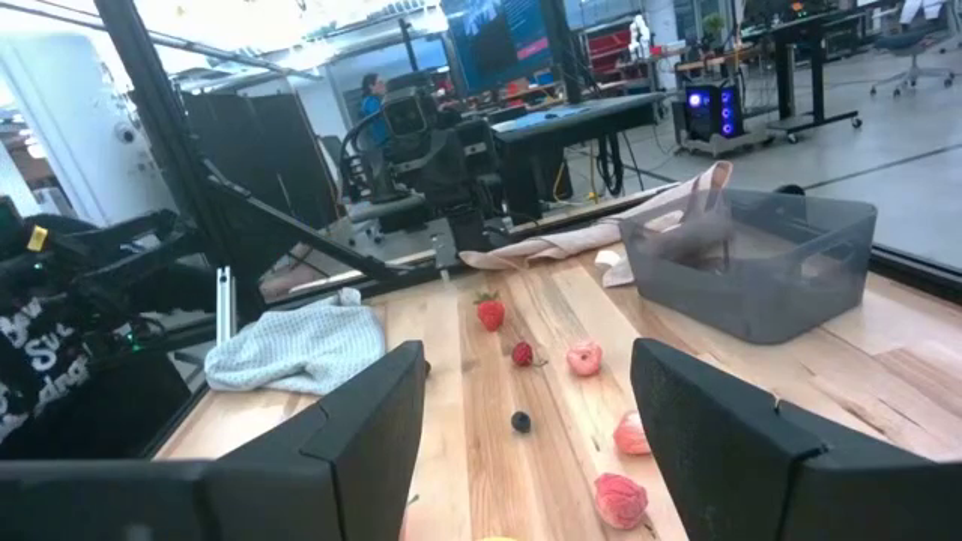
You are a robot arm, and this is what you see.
Q1. With focus locked on the red strawberry @ (489, 305), does the dark berry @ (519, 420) sit in front of the focus or behind the focus?
A1. in front of the focus

Q2. Should the photographer's focus distance for the red strawberry @ (489, 305) be set nearer or farther compared with that for the dark berry?
A2. farther

Q3. Which of the dark berry or the red strawberry @ (489, 305) would a wiper moving downward from the image's top border reach sooner?
A3. the red strawberry

